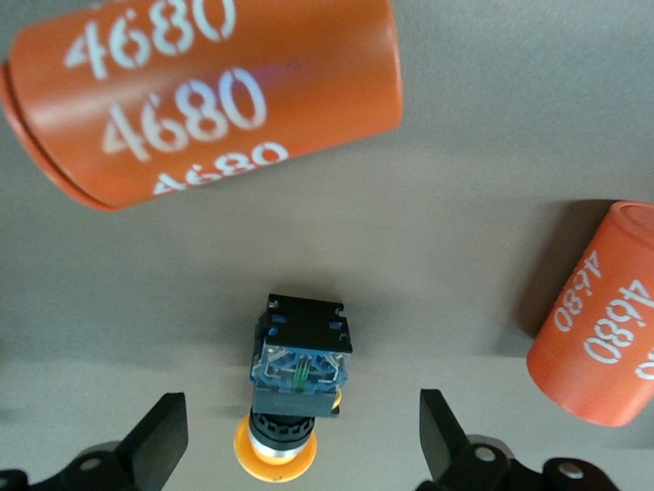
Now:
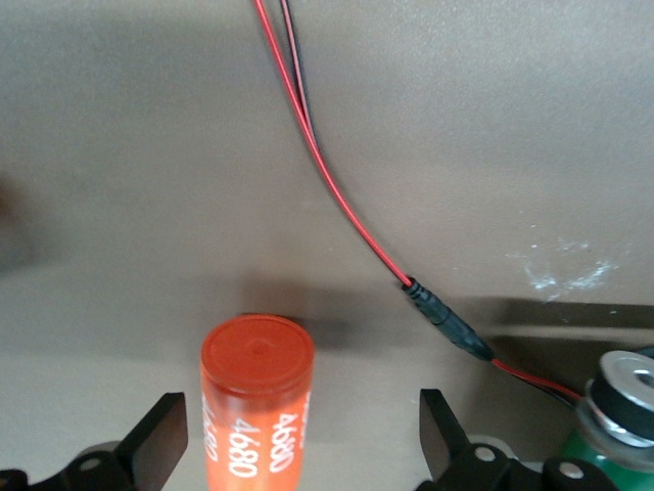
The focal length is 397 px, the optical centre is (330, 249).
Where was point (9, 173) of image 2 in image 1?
out of view
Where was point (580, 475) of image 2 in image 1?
on the gripper
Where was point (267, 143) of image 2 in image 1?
out of view
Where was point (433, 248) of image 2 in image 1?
out of view
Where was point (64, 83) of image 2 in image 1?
out of view
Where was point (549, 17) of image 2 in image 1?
out of view
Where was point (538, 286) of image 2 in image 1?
out of view
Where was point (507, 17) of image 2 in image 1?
out of view
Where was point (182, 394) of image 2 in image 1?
on the gripper
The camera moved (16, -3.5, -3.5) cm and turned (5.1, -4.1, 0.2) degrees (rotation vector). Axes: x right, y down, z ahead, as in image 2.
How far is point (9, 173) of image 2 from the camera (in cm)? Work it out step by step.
Same point in image 1: out of view, so can't triangulate
Depth: about 14.7 cm
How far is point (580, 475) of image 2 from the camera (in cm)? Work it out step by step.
Same point in image 1: it moves with the camera, so can't triangulate
Depth: about 9.2 cm
